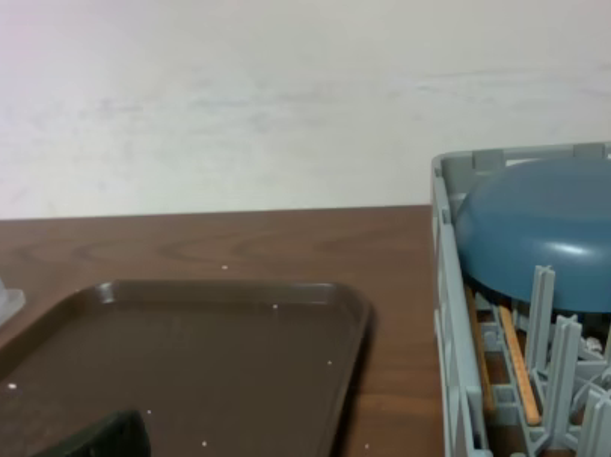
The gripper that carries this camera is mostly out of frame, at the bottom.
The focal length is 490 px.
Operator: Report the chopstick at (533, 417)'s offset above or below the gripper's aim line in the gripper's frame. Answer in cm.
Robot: 12.3cm down
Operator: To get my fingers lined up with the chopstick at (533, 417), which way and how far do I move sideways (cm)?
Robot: 8.7cm to the right
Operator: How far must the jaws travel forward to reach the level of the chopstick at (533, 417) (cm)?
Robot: 15.0cm
